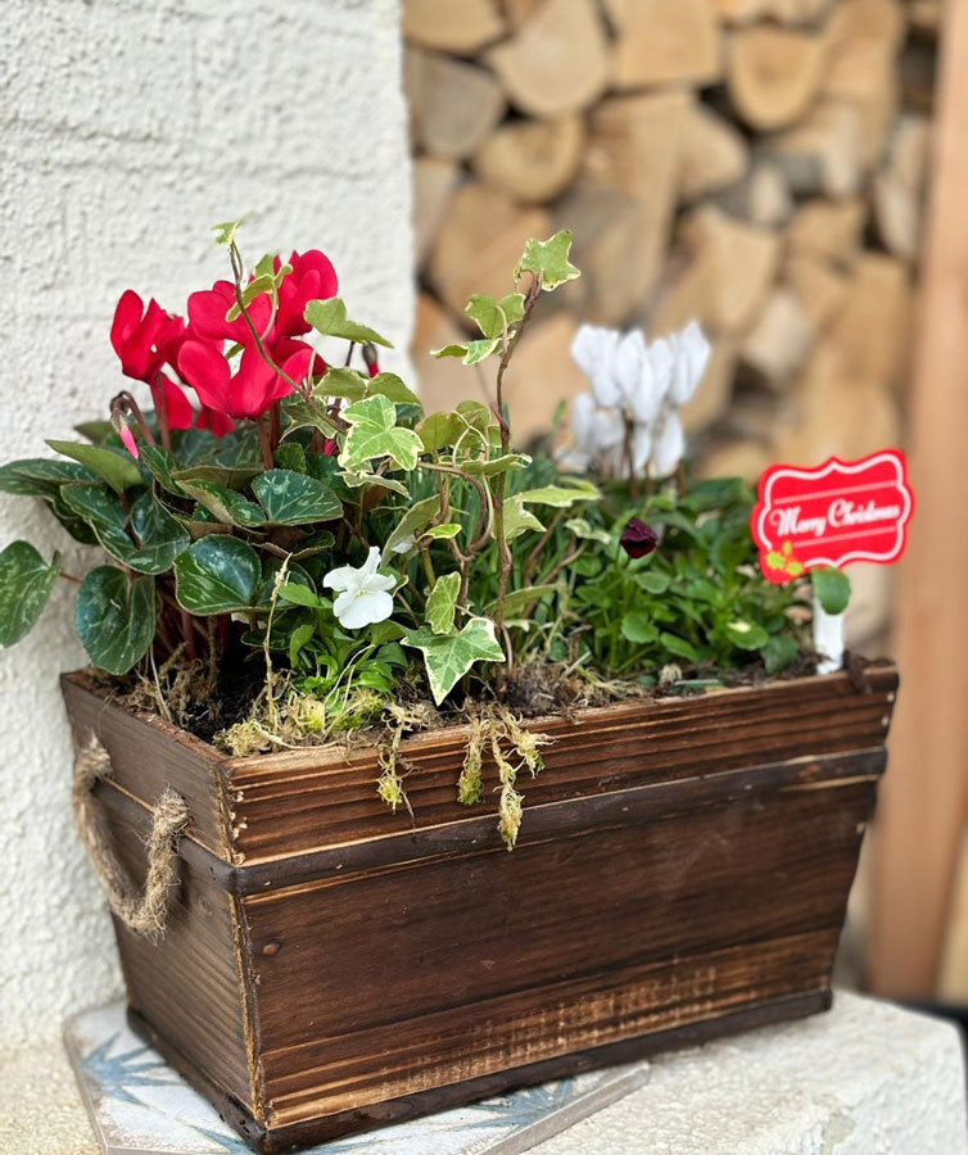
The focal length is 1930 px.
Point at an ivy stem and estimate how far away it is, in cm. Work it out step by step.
Position in the image: (506, 447)
Opposite edges: (510, 670), (537, 273)
Apparent size = √((537 - 510)² + (670 - 273)²) = 398 px
Real size ≈ 17.2 cm
Depth = focal length · real size / apparent size = 1930 · 17.2 / 398 = 83.4 cm
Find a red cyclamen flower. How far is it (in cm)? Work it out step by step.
Position in the image: (150, 352)
Opposite edges: (126, 289), (182, 427)
Apparent size = √((182 - 126)² + (427 - 289)²) = 149 px
Real size ≈ 6.8 cm
Depth = focal length · real size / apparent size = 1930 · 6.8 / 149 = 88.1 cm
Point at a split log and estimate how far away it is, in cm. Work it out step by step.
Position in the image: (642, 166)
Opposite edges: (634, 96), (650, 291)
Apparent size = √((650 - 634)² + (291 - 96)²) = 196 px
Real size ≈ 14.7 cm
Depth = focal length · real size / apparent size = 1930 · 14.7 / 196 = 144.8 cm
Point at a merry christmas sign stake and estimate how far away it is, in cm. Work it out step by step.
Position in the image: (831, 526)
Opposite edges: (818, 667), (885, 449)
Apparent size = √((885 - 818)² + (667 - 449)²) = 228 px
Real size ≈ 11.3 cm
Depth = focal length · real size / apparent size = 1930 · 11.3 / 228 = 95.7 cm
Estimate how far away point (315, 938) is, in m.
0.836
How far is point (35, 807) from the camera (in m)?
0.975
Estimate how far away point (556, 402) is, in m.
1.409
